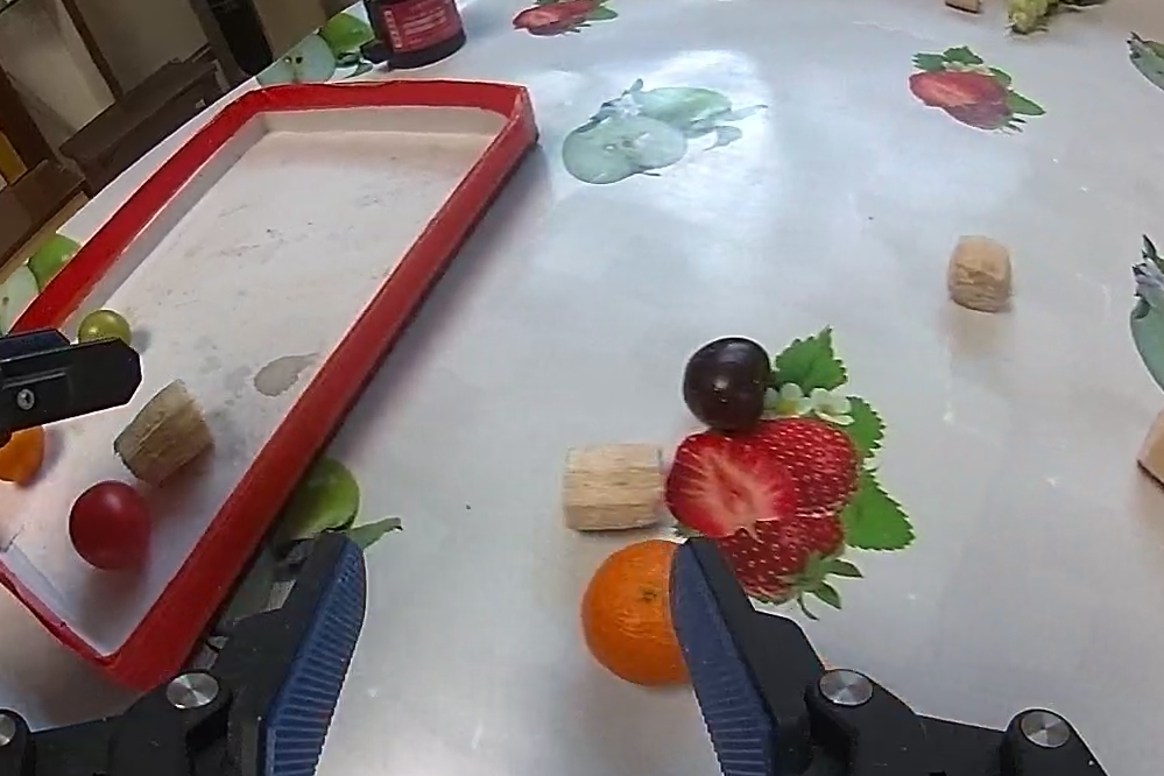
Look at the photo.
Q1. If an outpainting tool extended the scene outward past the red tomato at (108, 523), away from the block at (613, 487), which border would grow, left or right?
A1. Left

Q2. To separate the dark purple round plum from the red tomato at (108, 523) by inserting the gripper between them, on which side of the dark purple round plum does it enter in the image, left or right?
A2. Left

